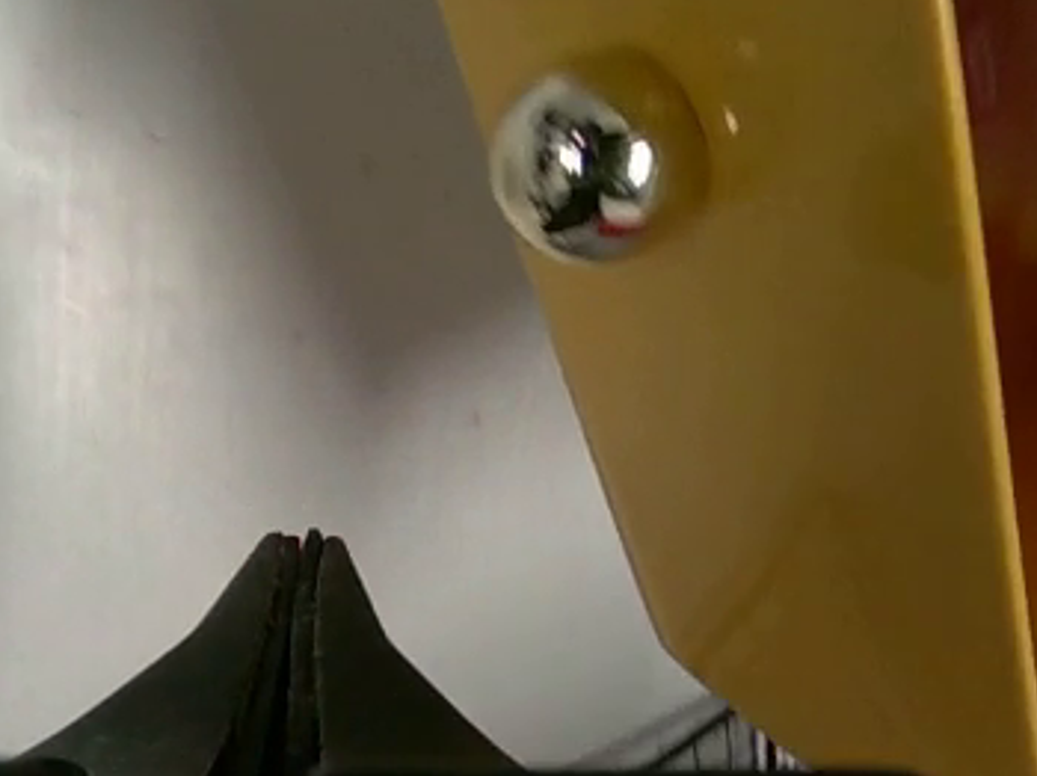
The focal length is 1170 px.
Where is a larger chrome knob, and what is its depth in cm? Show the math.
Location: (597, 161)
Edges: (501, 208), (692, 112)
Size in pixels = sqrt((692 - 501)**2 + (208 - 112)**2) = 214 px
Real size ~ 2.2 cm
Distance from the camera = focal length * real size / size in pixels = 1170 * 2.2 / 214 = 12.0 cm
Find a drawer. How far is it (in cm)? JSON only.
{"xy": [931, 371], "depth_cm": 11.2}
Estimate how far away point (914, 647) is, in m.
0.139
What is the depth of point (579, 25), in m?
0.131
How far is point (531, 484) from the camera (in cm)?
30.8
